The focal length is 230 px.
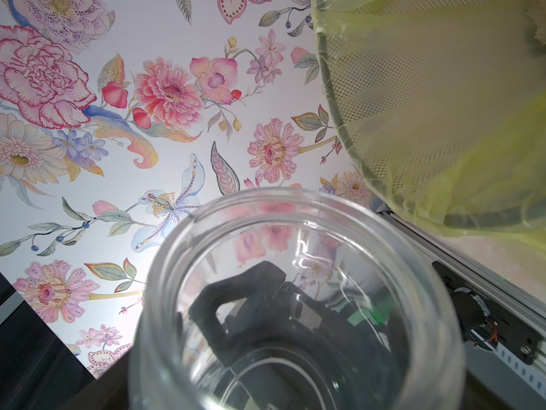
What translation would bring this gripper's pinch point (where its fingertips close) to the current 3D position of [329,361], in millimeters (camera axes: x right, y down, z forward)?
(12, -3, -26)

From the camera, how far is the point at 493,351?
0.43m

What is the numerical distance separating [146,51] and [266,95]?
9.82 inches

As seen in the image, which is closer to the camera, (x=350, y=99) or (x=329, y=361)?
(x=329, y=361)

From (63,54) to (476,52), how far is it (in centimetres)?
64.4

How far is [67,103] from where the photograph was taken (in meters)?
0.46

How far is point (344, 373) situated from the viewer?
0.06m

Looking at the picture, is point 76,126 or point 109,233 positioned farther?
point 109,233

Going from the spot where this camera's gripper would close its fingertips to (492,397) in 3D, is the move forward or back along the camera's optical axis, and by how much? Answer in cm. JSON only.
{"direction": "back", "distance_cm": 4.8}

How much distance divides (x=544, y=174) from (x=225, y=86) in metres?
0.52

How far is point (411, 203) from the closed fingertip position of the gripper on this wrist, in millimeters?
126

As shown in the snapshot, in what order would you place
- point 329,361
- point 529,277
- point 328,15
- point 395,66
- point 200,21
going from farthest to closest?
point 200,21, point 529,277, point 395,66, point 328,15, point 329,361

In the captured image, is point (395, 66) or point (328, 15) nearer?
point (328, 15)

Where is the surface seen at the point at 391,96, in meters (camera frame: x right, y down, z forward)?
(0.122, -0.104, 0.226)

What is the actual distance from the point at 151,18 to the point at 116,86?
5.49 inches

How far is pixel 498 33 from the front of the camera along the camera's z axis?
225 mm

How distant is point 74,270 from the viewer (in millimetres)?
576

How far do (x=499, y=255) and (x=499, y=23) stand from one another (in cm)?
33.7

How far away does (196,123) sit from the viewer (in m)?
0.52

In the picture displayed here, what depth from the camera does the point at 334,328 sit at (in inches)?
10.31

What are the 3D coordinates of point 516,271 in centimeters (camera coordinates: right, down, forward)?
(40.0, 10.2, 35.8)

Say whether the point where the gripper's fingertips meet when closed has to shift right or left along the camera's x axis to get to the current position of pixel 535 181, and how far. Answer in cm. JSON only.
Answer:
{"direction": "right", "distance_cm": 10.8}

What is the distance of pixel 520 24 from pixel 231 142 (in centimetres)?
49.1

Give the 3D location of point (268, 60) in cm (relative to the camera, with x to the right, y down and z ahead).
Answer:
(-1.0, -30.0, 50.3)

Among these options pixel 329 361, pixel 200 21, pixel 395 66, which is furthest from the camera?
pixel 200 21

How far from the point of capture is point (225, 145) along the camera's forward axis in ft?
1.80

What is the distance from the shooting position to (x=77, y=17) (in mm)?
418
